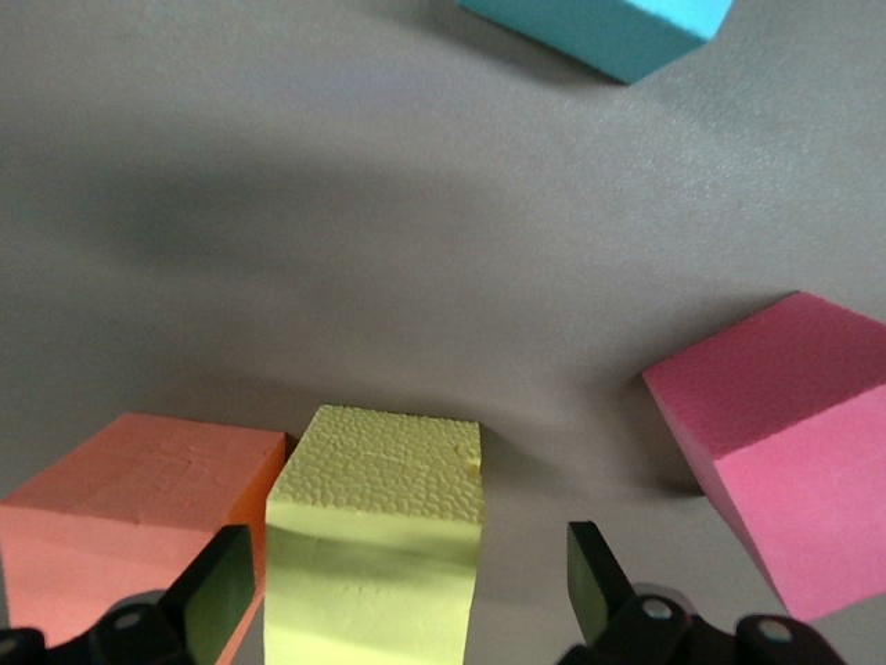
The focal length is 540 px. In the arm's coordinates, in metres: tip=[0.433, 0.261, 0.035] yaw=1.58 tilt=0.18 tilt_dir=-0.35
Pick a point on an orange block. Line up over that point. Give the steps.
Orange block: at (108, 525)
Going straight down, the gripper lands at: (411, 529)
Error right in the image ≈ -0.083 m
Error up in the image ≈ 0.012 m
Image right, in the arm's axes = (cos(yaw), sin(yaw)) = (cos(1.58), sin(1.58)) = (-0.009, 1.000)
Image up, in the arm's axes = (-sin(yaw), cos(yaw)) = (-1.000, -0.009)
Move = error right · image right + error up · image up = -0.083 · (-0.009, 1.000) + 0.012 · (-1.000, -0.009) = (-0.011, -0.083) m
Target = tip + move = (0.433, 0.261) + (-0.011, -0.083) = (0.422, 0.178) m
Distance to move = √((-0.011)² + (-0.083)²) = 0.084 m
Lined up to begin with (within 0.02 m)? 0.084 ≥ 0.02, so no
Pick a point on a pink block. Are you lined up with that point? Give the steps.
Pink block: at (773, 405)
Going straight down, the gripper lands at: (411, 529)
Error right in the image ≈ 0.096 m
Error up in the image ≈ 0.047 m
Image right, in the arm's axes = (cos(yaw), sin(yaw)) = (cos(1.58), sin(1.58)) = (-0.009, 1.000)
Image up, in the arm's axes = (-sin(yaw), cos(yaw)) = (-1.000, -0.009)
Move = error right · image right + error up · image up = 0.096 · (-0.009, 1.000) + 0.047 · (-1.000, -0.009) = (-0.048, 0.096) m
Target = tip + move = (0.433, 0.261) + (-0.048, 0.096) = (0.385, 0.357) m
Distance to move = √((-0.048)² + 0.096²) = 0.107 m
Lined up (within 0.02 m)? 0.107 ≥ 0.02, so no
